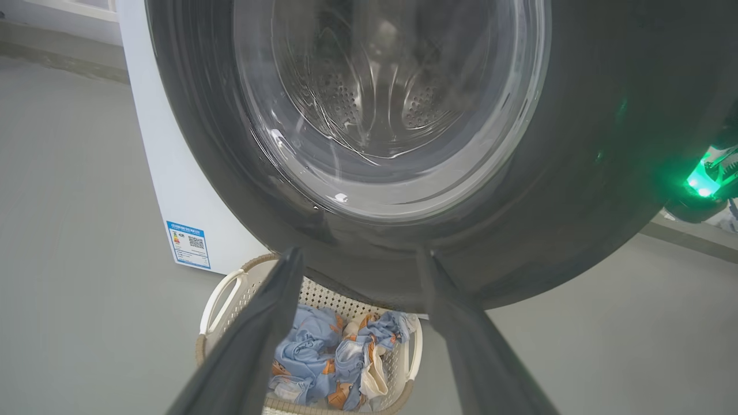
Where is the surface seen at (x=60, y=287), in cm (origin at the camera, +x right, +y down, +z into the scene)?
(-53.2, 15.2, 47.4)

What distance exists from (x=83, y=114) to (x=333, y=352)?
1.105 m

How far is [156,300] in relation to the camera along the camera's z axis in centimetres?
50.4

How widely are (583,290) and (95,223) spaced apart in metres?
1.250

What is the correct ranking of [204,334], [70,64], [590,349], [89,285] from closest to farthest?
[204,334] < [89,285] < [590,349] < [70,64]

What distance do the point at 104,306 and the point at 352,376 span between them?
0.438 meters

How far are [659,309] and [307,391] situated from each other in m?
1.071

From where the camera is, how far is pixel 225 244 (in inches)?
19.71

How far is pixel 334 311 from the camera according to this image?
1.764ft

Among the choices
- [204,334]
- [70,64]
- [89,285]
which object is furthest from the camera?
[70,64]

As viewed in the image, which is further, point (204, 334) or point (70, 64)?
point (70, 64)

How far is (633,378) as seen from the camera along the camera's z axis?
0.618 metres

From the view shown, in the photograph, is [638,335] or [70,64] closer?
[638,335]

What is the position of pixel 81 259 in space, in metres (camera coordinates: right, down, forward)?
(-0.541, 0.111, 0.523)

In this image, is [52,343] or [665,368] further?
[665,368]

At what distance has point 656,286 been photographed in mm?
919

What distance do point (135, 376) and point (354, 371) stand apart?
32.7 cm

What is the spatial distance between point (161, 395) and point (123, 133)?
2.673 ft

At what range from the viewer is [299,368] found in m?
0.391

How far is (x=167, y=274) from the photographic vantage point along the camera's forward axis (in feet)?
1.795

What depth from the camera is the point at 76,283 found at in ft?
1.597

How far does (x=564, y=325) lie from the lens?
0.693 meters

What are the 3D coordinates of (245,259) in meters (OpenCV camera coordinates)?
(-0.220, 0.108, 0.520)
